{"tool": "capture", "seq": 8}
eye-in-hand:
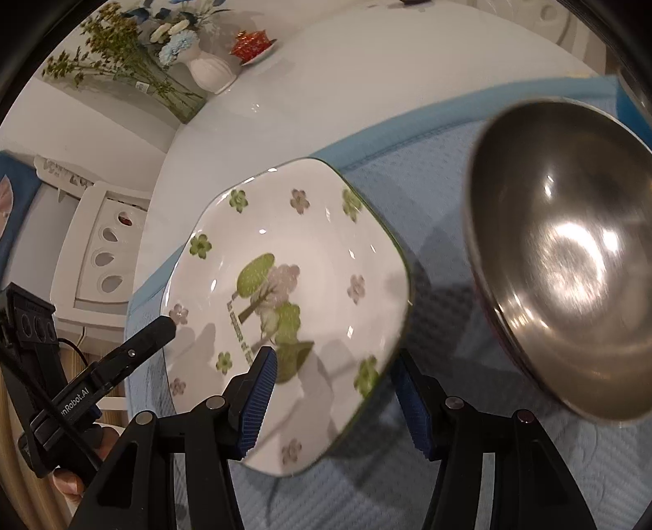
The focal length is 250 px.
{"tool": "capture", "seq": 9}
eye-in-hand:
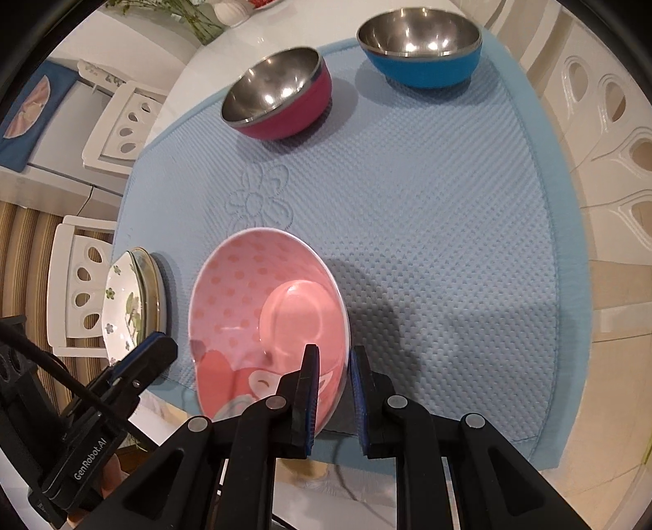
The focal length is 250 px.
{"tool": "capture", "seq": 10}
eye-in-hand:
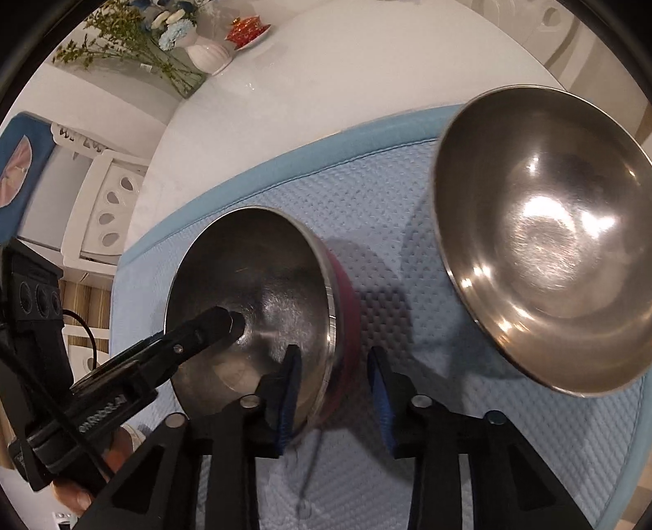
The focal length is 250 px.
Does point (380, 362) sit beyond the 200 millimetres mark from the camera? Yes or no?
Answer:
No
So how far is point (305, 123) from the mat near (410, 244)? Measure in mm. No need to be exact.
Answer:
About 169 millimetres
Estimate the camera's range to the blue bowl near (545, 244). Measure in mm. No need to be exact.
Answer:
About 92 millimetres
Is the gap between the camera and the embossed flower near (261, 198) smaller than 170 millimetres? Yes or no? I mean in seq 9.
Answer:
No
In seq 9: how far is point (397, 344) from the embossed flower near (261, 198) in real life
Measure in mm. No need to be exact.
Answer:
About 189 millimetres
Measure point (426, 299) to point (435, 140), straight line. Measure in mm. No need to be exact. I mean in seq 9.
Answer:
About 136 millimetres
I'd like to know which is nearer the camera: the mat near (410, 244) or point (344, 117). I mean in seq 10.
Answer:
The mat near (410, 244)
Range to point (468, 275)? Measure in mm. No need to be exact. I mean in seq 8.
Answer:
About 108 millimetres
